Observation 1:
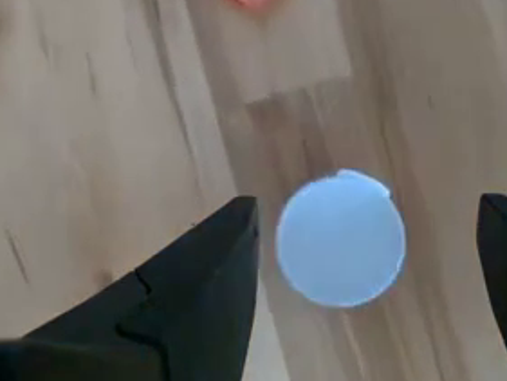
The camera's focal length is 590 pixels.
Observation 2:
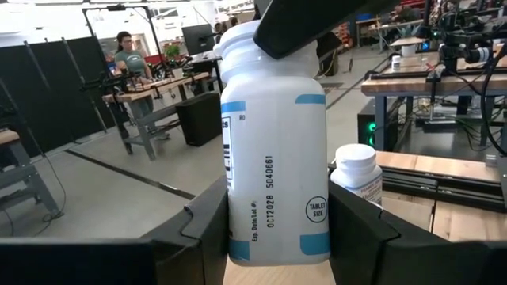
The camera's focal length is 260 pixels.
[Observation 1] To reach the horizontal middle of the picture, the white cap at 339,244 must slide left.
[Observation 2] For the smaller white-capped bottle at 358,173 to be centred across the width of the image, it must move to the left.
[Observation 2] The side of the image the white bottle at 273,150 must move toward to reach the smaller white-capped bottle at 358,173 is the right.
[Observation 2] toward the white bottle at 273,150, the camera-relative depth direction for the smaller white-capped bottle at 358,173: closer
